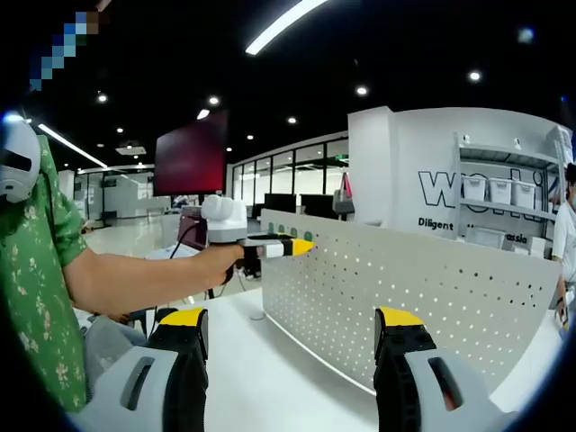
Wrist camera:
Operator: How far is pixel column 165, row 238 from me, looking through this camera? Round it.
Robot: Approximately 3.5 meters
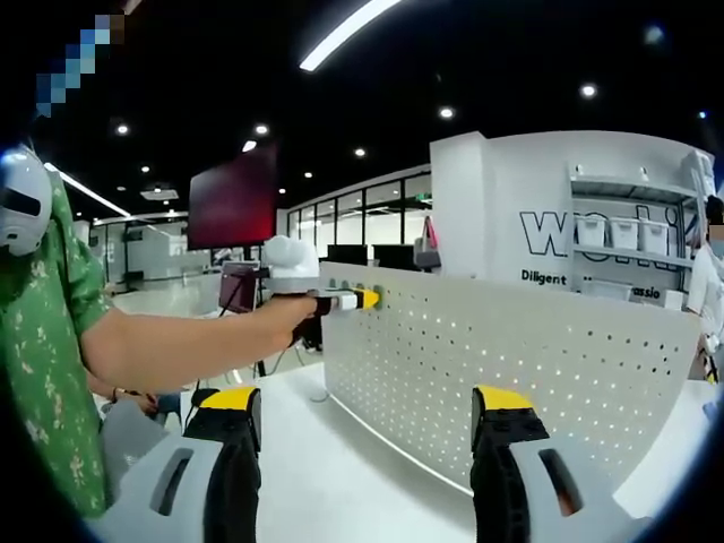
Operator: How far is pixel column 207, row 231 from me, looking through this camera? Round it.
Robot: Approximately 0.8 meters
